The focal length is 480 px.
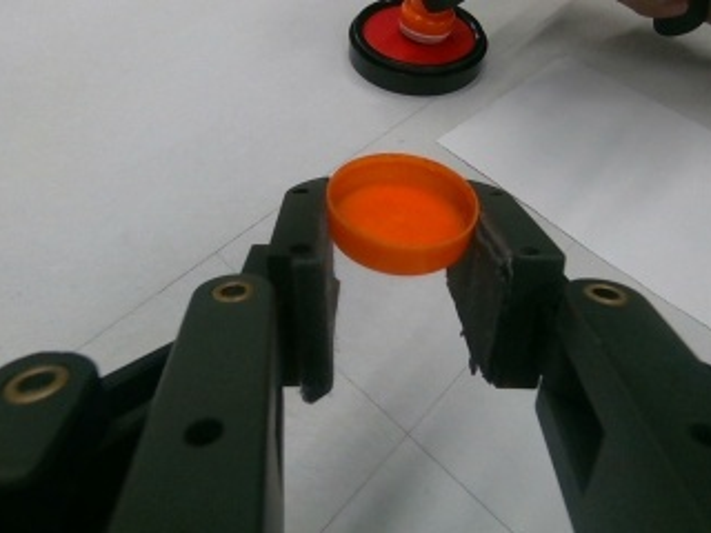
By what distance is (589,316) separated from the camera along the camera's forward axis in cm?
7.3

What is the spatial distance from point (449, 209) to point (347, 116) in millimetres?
124

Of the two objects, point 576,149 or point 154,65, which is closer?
point 576,149

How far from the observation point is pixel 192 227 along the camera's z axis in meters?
0.178

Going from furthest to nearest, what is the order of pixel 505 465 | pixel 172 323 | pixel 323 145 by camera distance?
pixel 323 145 > pixel 172 323 > pixel 505 465

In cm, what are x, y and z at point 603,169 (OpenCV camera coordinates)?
(10.6, -4.2, 20.5)

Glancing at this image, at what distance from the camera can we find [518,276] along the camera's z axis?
3.28 inches

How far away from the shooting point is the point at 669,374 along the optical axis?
0.203ft

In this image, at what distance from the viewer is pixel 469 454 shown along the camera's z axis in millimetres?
136

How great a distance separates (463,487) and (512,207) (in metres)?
0.079

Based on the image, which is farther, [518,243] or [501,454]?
[501,454]

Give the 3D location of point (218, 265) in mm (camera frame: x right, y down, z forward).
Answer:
(-48, 0, 170)

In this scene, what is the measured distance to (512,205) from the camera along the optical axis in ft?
0.336

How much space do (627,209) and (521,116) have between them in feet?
0.213

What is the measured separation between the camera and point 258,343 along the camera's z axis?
2.64 inches

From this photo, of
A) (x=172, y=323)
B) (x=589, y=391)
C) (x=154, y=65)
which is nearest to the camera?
(x=589, y=391)

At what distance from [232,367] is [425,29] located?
21.3cm

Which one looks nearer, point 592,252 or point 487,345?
point 487,345

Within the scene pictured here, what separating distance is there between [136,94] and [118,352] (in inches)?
5.15

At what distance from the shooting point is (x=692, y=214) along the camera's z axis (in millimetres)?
193

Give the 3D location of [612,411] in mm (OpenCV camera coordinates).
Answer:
(33, 19, 62)

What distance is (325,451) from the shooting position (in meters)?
0.135
